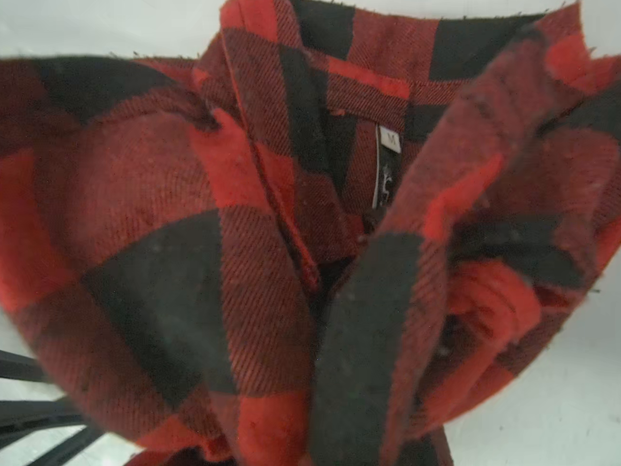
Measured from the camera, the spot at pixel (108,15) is 23.5 centimeters away.
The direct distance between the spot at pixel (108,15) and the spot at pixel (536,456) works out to 39.0 centimeters.
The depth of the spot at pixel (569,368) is 18.9 centimeters.
